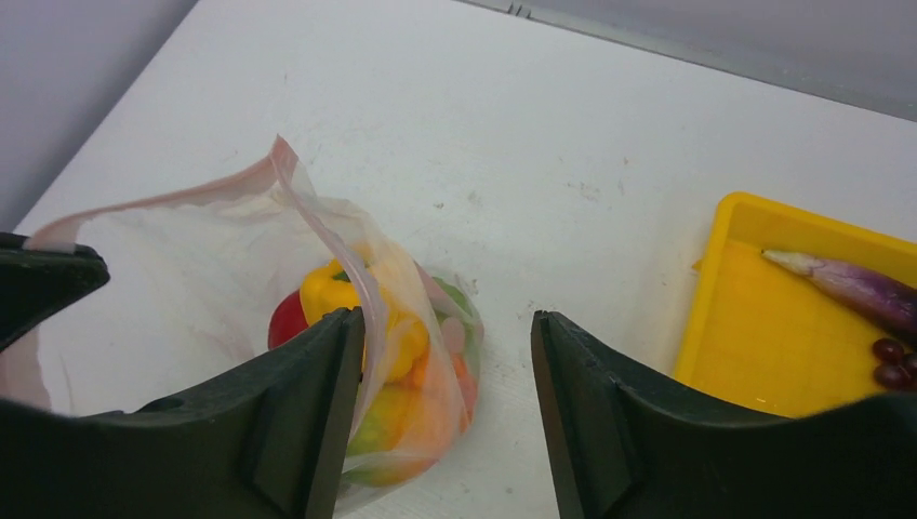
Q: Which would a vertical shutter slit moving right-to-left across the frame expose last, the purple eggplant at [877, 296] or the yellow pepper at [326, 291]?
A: The yellow pepper.
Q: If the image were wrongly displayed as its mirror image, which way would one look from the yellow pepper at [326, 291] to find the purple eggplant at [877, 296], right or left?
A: Left.
